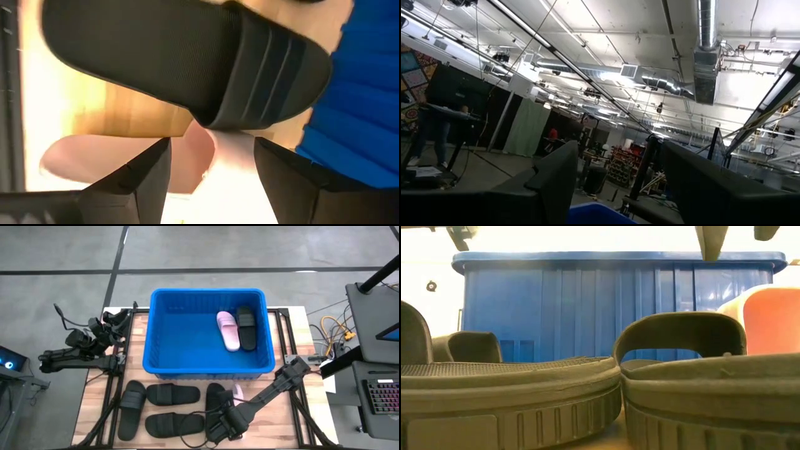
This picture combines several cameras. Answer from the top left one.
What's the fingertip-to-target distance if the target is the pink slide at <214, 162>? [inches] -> Approx. 1.5in
